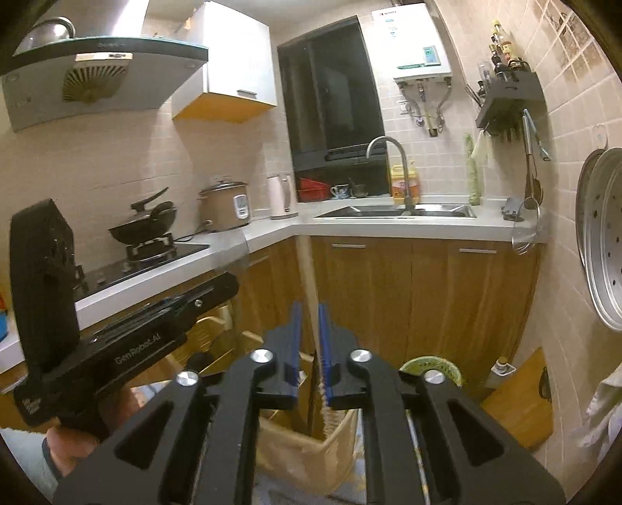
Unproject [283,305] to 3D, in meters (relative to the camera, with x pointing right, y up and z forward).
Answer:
(-0.118, -0.236, 1.051)

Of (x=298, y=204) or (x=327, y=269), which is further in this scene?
(x=298, y=204)

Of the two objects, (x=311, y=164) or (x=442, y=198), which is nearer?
(x=442, y=198)

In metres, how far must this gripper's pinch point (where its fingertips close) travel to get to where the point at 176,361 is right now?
0.158

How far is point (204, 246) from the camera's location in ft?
2.633

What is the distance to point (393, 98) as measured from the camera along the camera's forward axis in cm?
111.6

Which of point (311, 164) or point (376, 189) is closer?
point (376, 189)

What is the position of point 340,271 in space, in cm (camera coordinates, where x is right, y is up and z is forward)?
(12.9, -7.7, 100.0)

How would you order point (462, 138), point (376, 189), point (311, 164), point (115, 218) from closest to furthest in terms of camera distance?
point (115, 218)
point (462, 138)
point (376, 189)
point (311, 164)

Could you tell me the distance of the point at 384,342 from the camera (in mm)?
992

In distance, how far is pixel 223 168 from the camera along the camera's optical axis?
1370mm

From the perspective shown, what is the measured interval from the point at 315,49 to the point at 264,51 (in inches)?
16.87

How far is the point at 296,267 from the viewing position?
43.59 inches

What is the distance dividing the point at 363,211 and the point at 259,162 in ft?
2.495

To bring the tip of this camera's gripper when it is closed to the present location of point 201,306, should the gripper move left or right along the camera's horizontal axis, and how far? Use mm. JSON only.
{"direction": "left", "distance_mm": 68}

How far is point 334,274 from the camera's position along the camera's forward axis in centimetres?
102.2

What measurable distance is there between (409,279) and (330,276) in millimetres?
345

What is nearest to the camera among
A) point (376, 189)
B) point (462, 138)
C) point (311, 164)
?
point (462, 138)

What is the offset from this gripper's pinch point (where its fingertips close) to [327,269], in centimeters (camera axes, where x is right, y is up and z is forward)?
(7.2, -3.2, 90.5)

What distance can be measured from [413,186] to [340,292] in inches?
27.12

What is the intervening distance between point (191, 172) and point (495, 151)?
5.226ft

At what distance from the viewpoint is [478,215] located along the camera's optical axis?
0.774 meters

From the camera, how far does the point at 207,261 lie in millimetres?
705

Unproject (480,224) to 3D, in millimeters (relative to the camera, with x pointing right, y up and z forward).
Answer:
(568, 94, 649)

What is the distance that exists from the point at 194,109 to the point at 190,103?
98mm

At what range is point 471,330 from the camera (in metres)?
0.755

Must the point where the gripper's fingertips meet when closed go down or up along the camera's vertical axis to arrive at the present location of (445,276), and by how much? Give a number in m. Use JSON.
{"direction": "down", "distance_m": 0.048}
